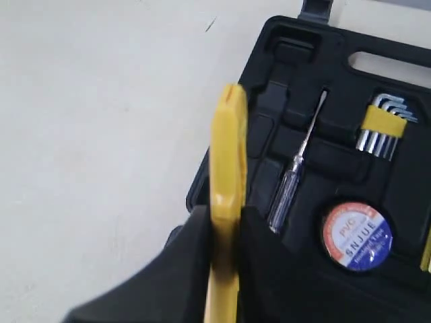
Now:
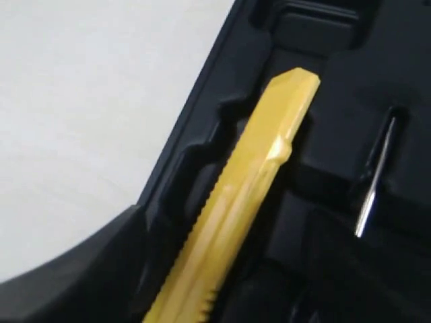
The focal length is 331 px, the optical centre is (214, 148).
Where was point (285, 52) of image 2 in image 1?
[279, 63]
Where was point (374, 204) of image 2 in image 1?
[314, 126]
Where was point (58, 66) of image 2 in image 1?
[158, 66]
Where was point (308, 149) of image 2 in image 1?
[288, 105]
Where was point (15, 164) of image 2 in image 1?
[139, 117]
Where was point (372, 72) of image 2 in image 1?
[316, 73]
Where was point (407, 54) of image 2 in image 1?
[330, 65]
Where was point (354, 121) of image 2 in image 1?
[308, 93]
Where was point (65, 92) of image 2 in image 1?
[163, 80]
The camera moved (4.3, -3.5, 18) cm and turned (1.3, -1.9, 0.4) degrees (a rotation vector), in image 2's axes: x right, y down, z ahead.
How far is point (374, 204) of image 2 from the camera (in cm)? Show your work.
Same point in image 1: (314, 126)
Lens distortion: small
With the camera's turn undone = (314, 126) rotated by (-1.3, 1.9, -0.4) degrees = (326, 133)
Shift in y = 133 - 204 = -71 px
Pixels from centre = 133 - 148 = -15 px
Depth = (focal length * move down - pixels from centre * move ahead) / shift = (331 * (-3.5) - (-15) * 18) / (-71) = (-1158.5 - (-270)) / (-71) = -888.5 / (-71) = 12.5 cm
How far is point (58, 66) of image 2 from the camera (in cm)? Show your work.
Same point in image 1: (158, 66)
Lens distortion: small
With the camera's turn undone = (158, 66) rotated by (-1.3, 1.9, -0.4) degrees = (169, 75)
Shift in x = 169 - 58 = 111 px
Pixels from centre = 169 - 214 = -45 px
Depth = (focal length * move right - pixels from centre * move ahead) / shift = (331 * 4.3 - (-45) * 18) / 111 = (1423.3 - (-810)) / 111 = 2233.3 / 111 = 20.1 cm
